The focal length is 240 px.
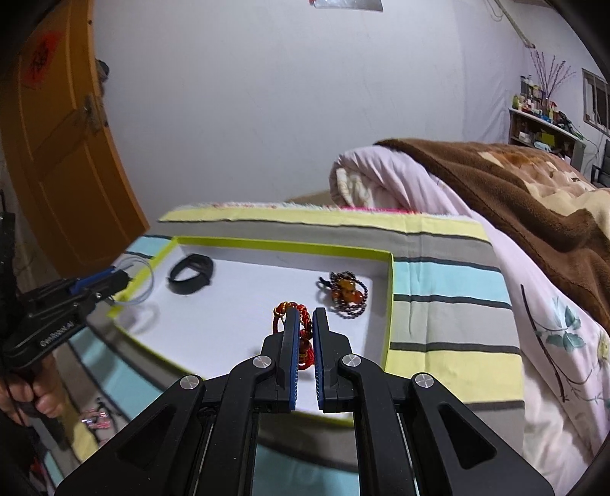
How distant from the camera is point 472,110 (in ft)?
3.618

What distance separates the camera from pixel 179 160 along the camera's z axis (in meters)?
1.060

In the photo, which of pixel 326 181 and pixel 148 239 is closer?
pixel 148 239

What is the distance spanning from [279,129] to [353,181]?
73.7 centimetres

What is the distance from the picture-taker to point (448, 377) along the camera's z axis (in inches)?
5.23

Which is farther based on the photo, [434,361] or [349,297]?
[349,297]

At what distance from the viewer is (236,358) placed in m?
0.180

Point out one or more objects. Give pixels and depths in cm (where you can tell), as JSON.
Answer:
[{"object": "black band", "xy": [191, 273]}, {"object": "orange door", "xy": [57, 153]}, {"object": "red knotted bracelet", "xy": [284, 308]}, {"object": "amber bead bracelet", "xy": [347, 292]}, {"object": "pink quilt", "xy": [400, 179], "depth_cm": 43.5}]

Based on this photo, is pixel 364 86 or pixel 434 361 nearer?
pixel 434 361

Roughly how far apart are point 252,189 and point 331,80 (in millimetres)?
736

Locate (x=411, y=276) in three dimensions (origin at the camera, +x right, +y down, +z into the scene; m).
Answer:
(0.109, 0.020, 0.220)

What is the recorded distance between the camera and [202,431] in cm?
5.1

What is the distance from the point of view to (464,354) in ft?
0.467

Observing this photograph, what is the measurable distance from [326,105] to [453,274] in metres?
1.146

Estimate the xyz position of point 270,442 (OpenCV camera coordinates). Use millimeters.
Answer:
(-23, 129, 124)

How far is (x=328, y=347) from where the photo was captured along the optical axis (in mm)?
86

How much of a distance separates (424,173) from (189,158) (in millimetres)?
1130

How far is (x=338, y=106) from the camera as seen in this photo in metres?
1.042
